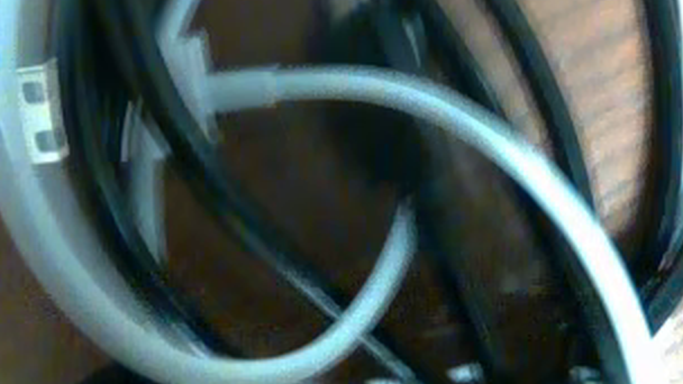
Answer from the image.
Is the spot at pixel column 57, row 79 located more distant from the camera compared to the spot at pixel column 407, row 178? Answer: No
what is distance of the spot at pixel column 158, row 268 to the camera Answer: 8.6 centimetres
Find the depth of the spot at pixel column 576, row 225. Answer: 9.6 centimetres
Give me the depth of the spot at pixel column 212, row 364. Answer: 8.7 centimetres
